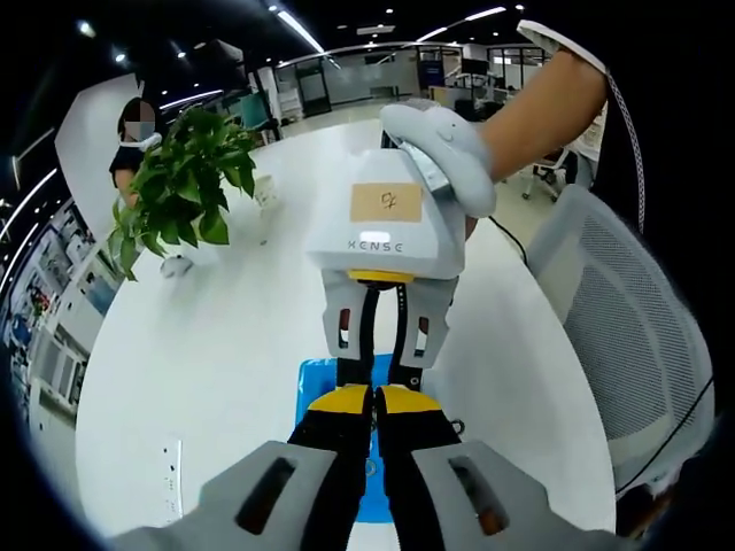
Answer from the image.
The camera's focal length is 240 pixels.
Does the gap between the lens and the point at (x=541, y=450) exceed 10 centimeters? Yes
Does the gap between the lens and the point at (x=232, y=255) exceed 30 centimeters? Yes
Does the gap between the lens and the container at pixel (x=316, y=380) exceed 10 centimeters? Yes
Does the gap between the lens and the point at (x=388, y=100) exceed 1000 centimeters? No
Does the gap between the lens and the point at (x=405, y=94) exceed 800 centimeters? No
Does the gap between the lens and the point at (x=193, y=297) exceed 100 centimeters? No
